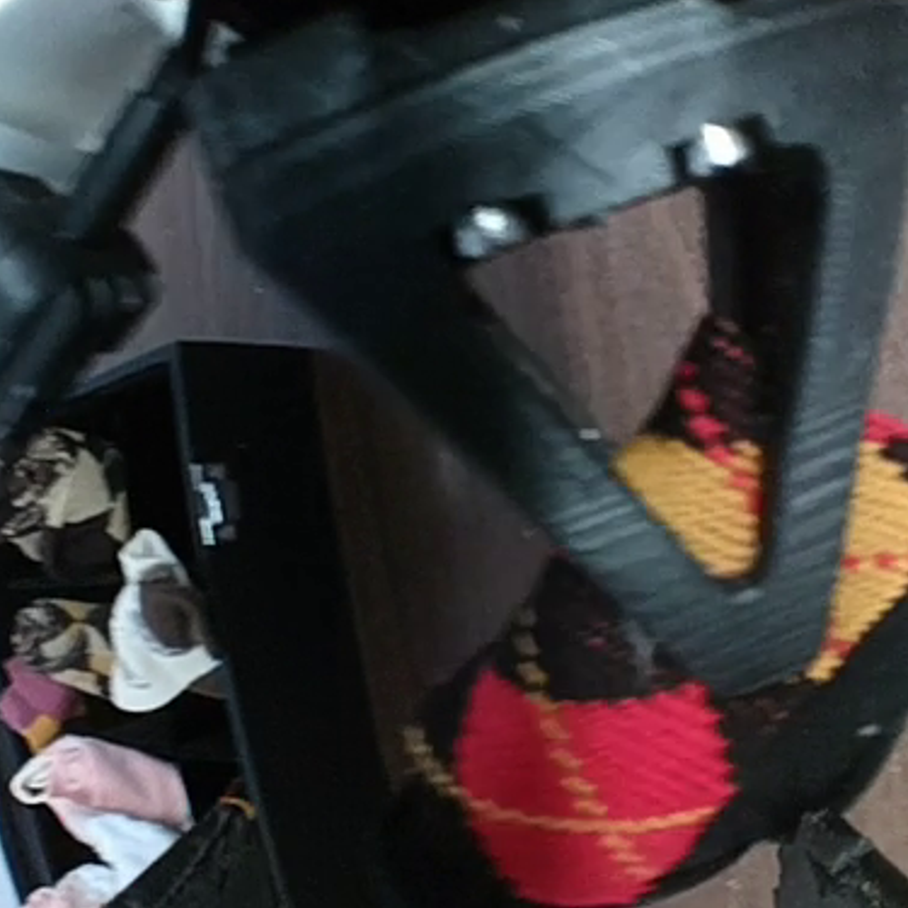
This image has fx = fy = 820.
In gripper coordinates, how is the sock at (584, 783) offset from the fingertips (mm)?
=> 8 mm right, 8 mm up and 5 mm forward
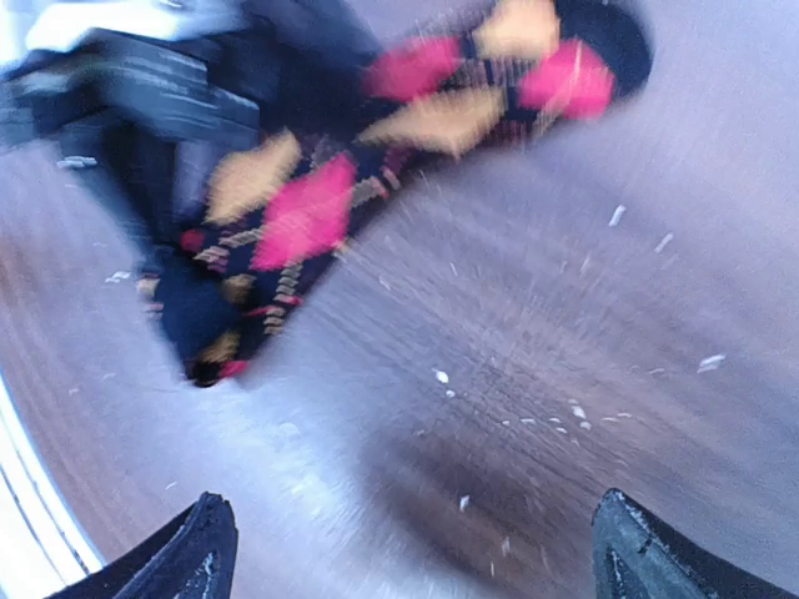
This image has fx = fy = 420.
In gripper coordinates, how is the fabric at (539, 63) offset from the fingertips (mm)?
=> 58 mm right, 117 mm up and 130 mm forward
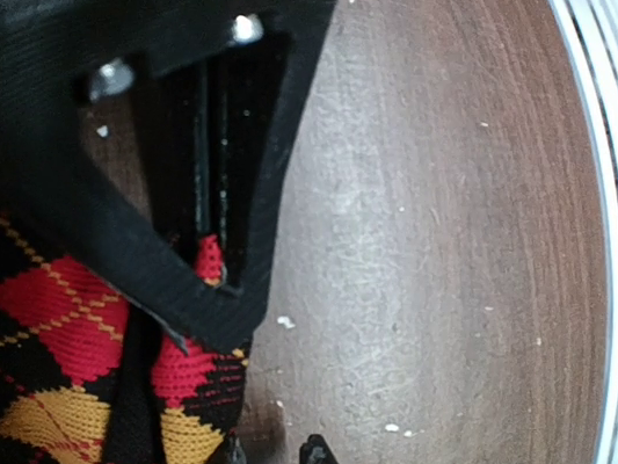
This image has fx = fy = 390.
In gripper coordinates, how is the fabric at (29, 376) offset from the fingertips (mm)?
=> 60 mm left, 24 mm up and 2 mm back
